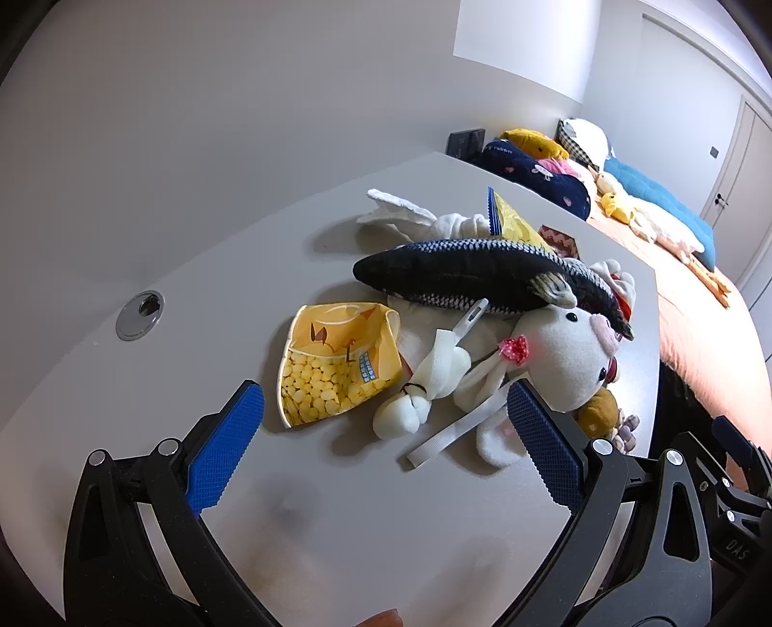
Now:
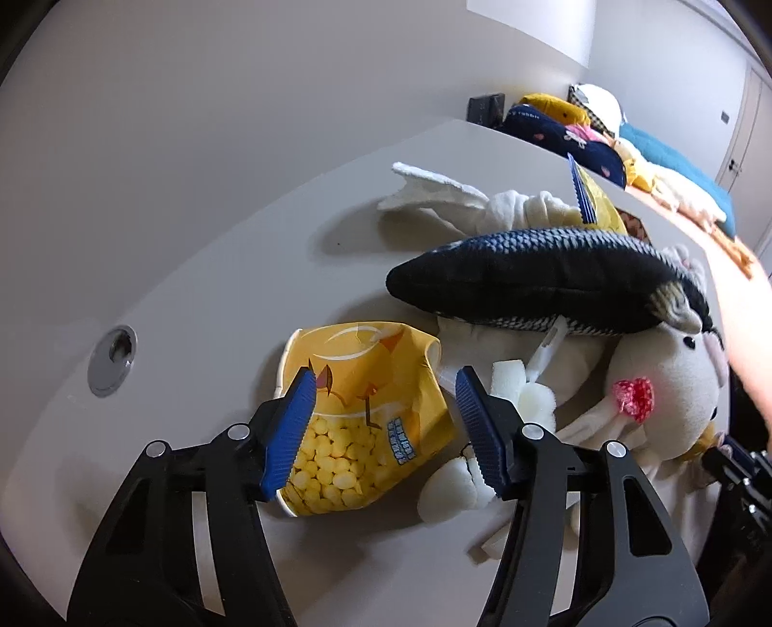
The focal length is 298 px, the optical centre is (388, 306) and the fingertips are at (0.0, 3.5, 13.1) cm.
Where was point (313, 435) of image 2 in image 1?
[310, 368]
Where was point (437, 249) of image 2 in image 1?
[388, 249]
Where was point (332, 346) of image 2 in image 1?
[328, 316]
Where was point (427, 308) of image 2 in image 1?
[378, 287]
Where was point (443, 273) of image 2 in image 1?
[387, 263]
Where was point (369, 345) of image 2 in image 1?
[353, 316]
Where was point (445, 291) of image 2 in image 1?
[387, 274]
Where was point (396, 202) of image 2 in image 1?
[370, 218]
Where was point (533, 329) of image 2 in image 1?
[450, 305]
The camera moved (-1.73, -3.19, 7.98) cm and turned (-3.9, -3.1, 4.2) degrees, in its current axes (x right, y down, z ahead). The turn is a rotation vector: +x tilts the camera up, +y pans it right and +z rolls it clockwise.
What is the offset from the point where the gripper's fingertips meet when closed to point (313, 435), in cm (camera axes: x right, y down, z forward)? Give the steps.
Same point in image 1: (310, 368)
Lens distortion: too large to triangulate
Depth by eye ≈ 11.6 cm
Right of the camera ≈ -3.2 cm
Down from the camera ≈ 5.6 cm
Offset = (right, down, depth) - fingertips = (-3.2, 5.6, 11.6) - (0.0, 3.5, 13.1) = (-3.2, 2.1, -1.5) cm
Between the fingers? maybe
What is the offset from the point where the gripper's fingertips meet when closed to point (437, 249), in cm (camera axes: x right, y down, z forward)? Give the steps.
Same point in image 1: (388, 249)
Lens distortion: small
Corrected for the turn = (388, 249) rotated by (3.9, 3.1, -4.2) degrees = (399, 227)
Shift in x = 399 - 437 = -38 px
Pixels from centre = 399 - 388 = 11 px
Depth = (focal length · move right - pixels from centre · move ahead) / shift = (298 · (-1.73) - 11 · 7.98) / (-38) = (-515.54 - 87.78) / (-38) = -603.32 / (-38) = 15.9 cm
Right of the camera = (x - centre x) · depth / focal length = (437 - 388) · 15.9 / 298 = 2.6 cm
Down from the camera = (y - centre y) · depth / focal length = (249 - 306) · 15.9 / 298 = -3.0 cm
Offset = (right, down, depth) - fingertips = (2.6, -3.0, 15.9) - (0.0, 3.5, 13.1) = (2.6, -6.5, 2.8) cm
Between the fingers? no
